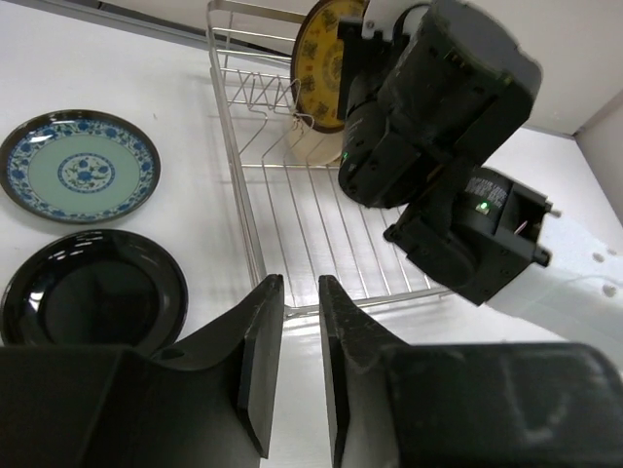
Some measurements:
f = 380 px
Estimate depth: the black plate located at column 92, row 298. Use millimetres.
350 millimetres
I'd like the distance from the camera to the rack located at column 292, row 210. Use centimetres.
48.4 centimetres
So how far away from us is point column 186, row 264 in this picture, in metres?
0.403 metres
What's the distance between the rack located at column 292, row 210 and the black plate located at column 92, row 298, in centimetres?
24.1 centimetres
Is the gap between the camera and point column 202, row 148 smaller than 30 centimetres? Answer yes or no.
no
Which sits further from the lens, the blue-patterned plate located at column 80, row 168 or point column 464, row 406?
the blue-patterned plate located at column 80, row 168
